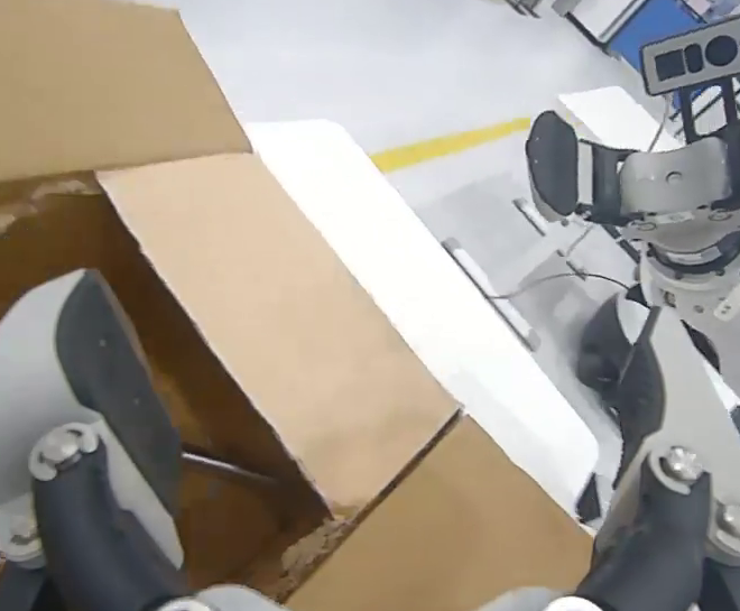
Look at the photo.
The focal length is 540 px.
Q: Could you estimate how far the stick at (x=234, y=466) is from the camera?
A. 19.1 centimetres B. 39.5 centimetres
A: B
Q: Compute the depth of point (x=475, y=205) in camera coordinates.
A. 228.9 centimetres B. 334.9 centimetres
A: A
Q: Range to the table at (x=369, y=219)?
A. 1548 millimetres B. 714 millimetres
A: B
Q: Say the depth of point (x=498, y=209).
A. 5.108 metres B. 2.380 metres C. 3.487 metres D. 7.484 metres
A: B
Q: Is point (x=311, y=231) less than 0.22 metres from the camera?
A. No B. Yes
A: A
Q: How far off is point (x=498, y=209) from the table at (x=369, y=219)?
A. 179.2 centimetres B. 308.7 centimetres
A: A
